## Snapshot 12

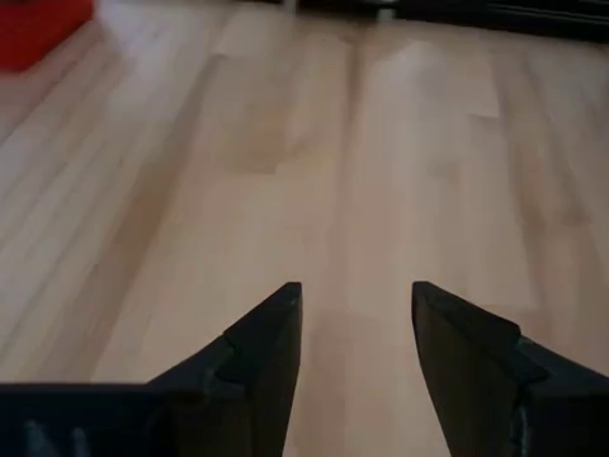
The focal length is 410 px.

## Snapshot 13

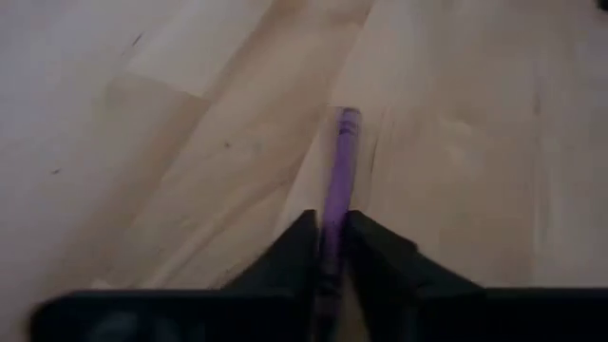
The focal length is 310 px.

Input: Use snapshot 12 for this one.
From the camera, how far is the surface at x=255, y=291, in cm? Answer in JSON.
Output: {"answer_cm": 24.9}
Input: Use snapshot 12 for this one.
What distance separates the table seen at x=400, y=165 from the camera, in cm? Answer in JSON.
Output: {"answer_cm": 31.6}
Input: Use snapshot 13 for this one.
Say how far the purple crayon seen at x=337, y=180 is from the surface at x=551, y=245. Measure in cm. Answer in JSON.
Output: {"answer_cm": 6.1}
